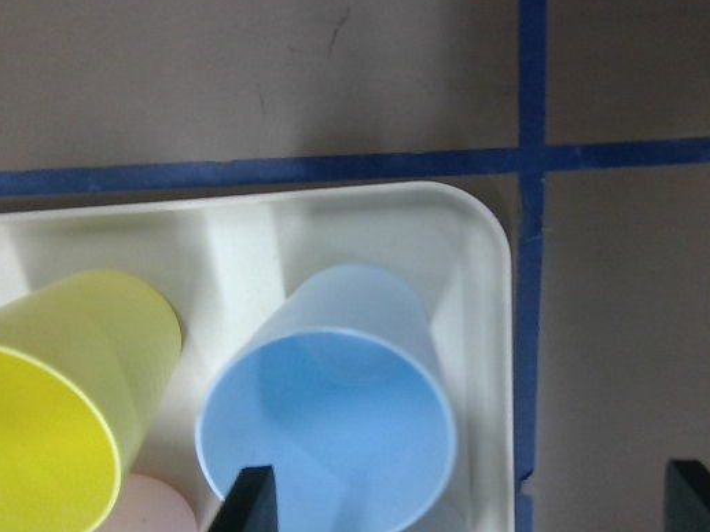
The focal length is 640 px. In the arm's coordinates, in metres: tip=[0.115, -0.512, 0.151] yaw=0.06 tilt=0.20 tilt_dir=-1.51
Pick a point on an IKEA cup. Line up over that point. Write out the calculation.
IKEA cup: pixel (333, 397)
Where the gripper would land: (444, 296)
Offset right in the picture: about -0.047 m
Offset up in the picture: about -0.034 m
Picture right, in the arm's axes = (cos(yaw), sin(yaw)) = (cos(0.06), sin(0.06)) = (0.998, 0.060)
Picture up, in the arm's axes = (-sin(yaw), cos(yaw)) = (-0.060, 0.998)
Move = offset right * picture right + offset up * picture up = -0.047 * (0.998, 0.060) + (-0.034) * (-0.060, 0.998) = (-0.045, -0.037) m
New position = tip + move = (0.115, -0.512) + (-0.045, -0.037) = (0.070, -0.549) m
Distance to move = sqrt((-0.045)^2 + (-0.037)^2) = 0.058 m
Lined up before the move (within 0.02 m)? 0.058 >= 0.02, so no
